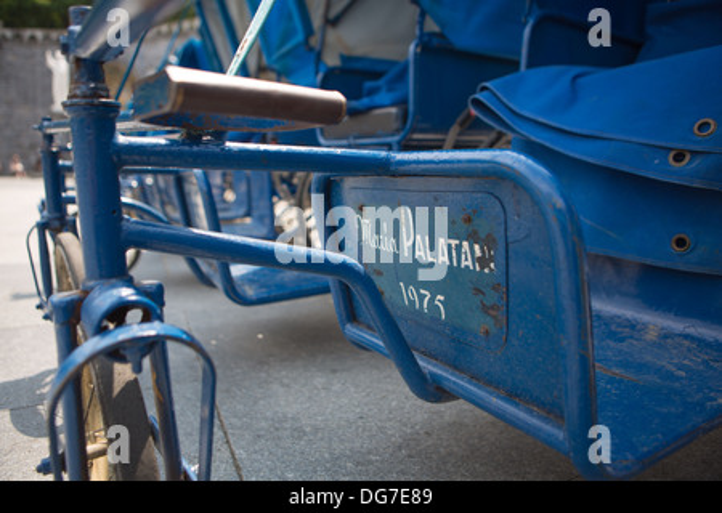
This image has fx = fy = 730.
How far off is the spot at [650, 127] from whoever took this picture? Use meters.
I'd estimate 1.407 meters.

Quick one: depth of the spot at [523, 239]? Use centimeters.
Close to 112.3 centimeters.

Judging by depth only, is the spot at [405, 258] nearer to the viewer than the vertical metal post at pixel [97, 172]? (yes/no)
No

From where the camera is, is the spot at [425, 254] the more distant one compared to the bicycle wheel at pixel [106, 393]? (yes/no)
Yes

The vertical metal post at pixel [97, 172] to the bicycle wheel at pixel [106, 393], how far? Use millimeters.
Roughly 320 millimeters in a straight line.

